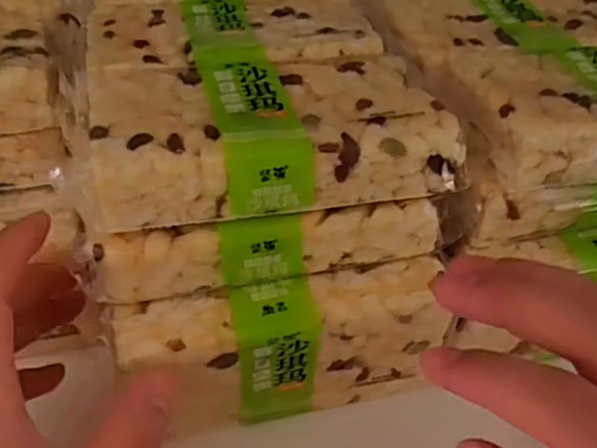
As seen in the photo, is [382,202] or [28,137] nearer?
[382,202]

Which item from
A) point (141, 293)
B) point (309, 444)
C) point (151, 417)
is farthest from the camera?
point (309, 444)

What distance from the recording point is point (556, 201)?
300 millimetres

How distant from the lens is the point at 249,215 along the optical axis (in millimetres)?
261

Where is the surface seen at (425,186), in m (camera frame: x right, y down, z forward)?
(0.055, -0.016, 0.277)

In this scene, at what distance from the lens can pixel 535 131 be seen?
0.269 m

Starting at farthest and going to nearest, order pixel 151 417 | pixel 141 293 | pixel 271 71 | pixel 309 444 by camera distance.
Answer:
1. pixel 309 444
2. pixel 271 71
3. pixel 141 293
4. pixel 151 417

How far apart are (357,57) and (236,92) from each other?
71 millimetres

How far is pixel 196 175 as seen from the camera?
0.245 metres

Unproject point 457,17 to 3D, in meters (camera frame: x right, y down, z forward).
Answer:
(0.090, -0.117, 0.363)

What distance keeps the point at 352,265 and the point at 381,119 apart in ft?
0.216

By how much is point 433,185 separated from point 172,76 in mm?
128

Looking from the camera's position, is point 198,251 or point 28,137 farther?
point 28,137

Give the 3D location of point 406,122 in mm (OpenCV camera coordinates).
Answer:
(46, -43, 271)

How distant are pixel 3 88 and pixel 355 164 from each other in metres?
0.169

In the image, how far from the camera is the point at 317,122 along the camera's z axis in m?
0.269

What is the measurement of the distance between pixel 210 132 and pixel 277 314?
0.080 metres

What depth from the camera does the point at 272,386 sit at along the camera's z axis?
0.295 meters

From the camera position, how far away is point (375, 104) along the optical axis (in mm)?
284

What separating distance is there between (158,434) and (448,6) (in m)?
0.281

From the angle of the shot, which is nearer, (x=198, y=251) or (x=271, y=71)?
(x=198, y=251)

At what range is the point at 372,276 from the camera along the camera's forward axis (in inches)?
11.26

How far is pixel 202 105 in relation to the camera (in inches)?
10.76
